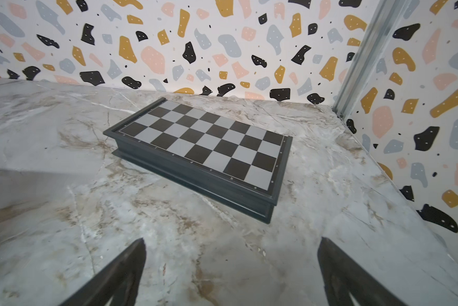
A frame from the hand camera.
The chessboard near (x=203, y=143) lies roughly 16 cm from the fingertips.
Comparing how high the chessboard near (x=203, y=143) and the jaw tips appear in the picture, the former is higher.
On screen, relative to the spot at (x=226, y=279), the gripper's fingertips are higher.
